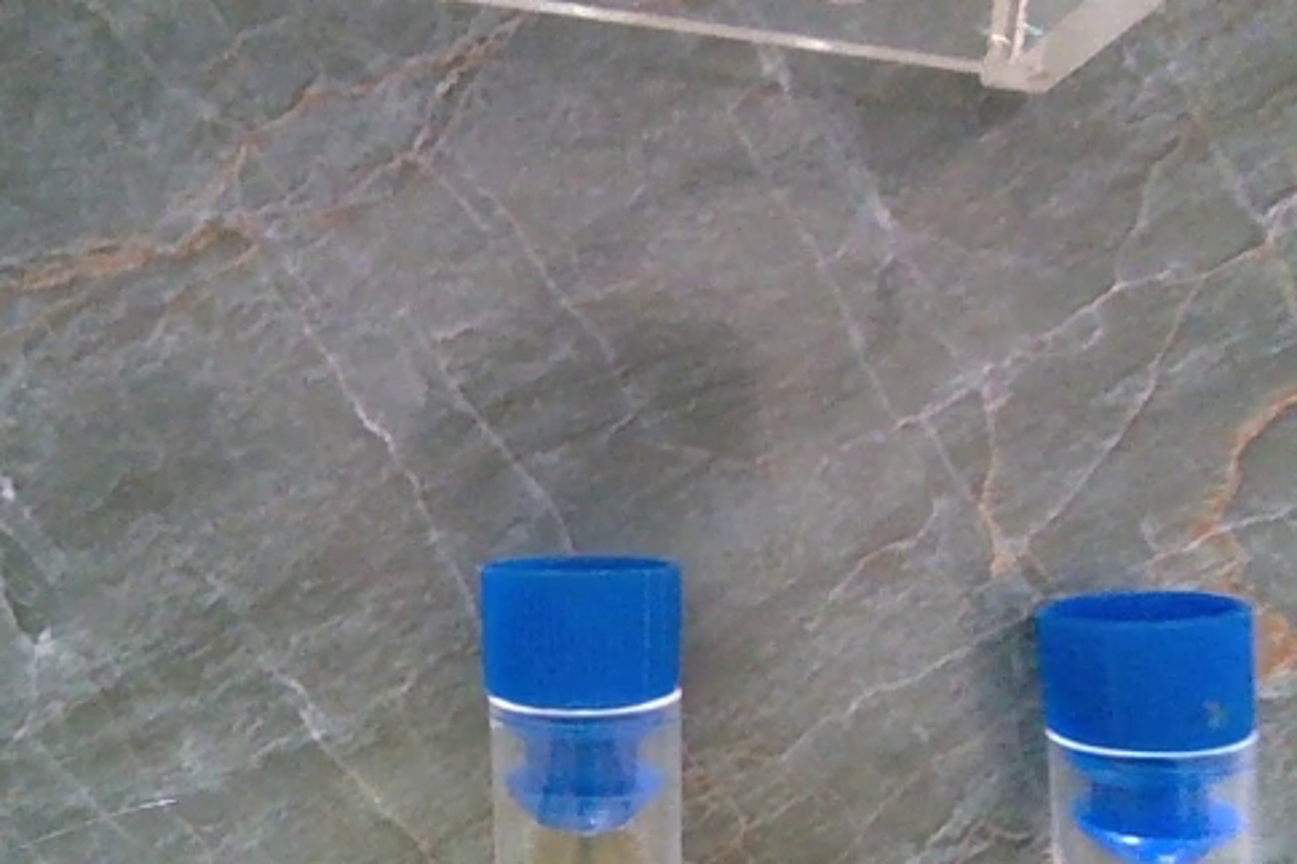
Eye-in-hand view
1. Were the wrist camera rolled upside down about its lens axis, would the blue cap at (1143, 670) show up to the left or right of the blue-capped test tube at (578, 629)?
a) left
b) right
a) left
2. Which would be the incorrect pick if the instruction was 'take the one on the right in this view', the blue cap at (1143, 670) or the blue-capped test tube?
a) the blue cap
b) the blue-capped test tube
b) the blue-capped test tube
